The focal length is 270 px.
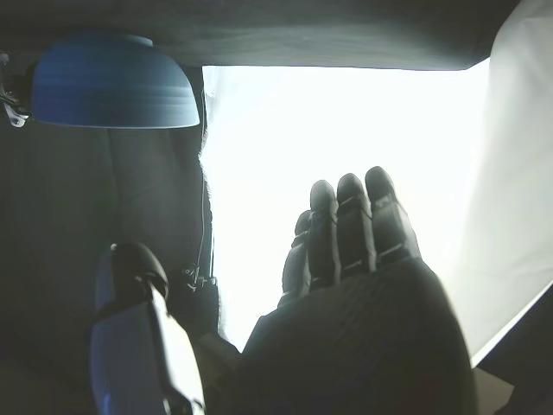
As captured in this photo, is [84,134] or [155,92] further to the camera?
[84,134]

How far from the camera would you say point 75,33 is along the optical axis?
8.16 inches

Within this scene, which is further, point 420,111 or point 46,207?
point 46,207

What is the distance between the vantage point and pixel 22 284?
2.081 feet

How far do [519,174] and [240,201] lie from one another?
0.486 metres

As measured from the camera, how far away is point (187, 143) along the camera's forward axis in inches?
28.65

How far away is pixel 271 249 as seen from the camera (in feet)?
2.098

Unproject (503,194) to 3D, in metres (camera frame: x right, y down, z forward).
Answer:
(0.203, -0.016, 0.257)

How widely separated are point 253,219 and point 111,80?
43.5cm

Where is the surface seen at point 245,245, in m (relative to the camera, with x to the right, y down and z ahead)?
(-0.120, 0.089, 0.679)

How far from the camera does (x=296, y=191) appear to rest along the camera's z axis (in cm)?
51.2

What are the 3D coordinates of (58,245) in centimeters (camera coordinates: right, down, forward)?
(-59.4, 8.8, 66.0)

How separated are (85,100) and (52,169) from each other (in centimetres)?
58.2

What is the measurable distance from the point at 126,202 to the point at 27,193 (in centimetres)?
20.8

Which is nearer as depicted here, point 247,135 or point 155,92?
point 155,92

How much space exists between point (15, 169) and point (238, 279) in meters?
0.577

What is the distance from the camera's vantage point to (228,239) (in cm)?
70.5

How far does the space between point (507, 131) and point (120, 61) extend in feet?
1.089

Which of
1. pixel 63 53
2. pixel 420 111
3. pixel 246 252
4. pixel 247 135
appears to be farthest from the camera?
pixel 246 252

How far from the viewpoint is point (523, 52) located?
20.9 centimetres

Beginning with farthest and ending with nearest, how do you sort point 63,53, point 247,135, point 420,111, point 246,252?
point 246,252 → point 247,135 → point 420,111 → point 63,53

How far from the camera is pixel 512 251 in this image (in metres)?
0.270

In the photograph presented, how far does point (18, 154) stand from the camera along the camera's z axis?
56.1 cm
